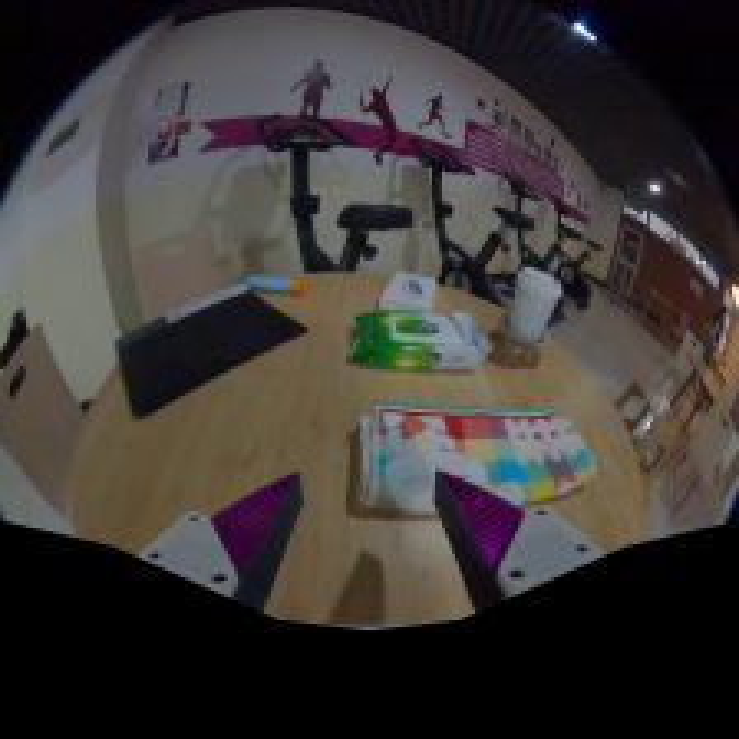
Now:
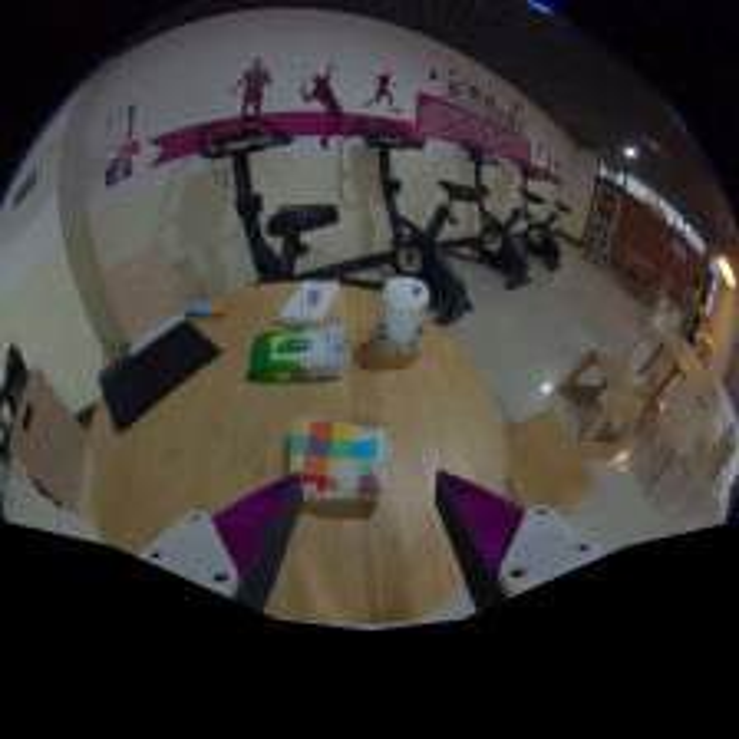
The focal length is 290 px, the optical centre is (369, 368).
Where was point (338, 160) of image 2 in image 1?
[390, 178]
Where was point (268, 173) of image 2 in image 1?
[322, 180]
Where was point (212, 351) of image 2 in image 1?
[293, 327]
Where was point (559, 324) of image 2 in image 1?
[593, 362]
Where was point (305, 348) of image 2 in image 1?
[433, 330]
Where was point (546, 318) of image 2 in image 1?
[581, 355]
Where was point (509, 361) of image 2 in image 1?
hidden
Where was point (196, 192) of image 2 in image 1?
[244, 188]
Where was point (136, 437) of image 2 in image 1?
[168, 425]
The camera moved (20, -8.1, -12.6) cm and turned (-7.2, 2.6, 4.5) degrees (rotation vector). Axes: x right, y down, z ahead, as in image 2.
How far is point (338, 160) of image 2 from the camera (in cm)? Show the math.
Match in image 1: (390, 178)
Lens distortion: too large to triangulate
Estimated depth ≈ 183.1 cm
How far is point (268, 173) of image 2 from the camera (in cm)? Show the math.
Match in image 1: (322, 180)
Lens distortion: too large to triangulate
Estimated depth ≈ 161.1 cm
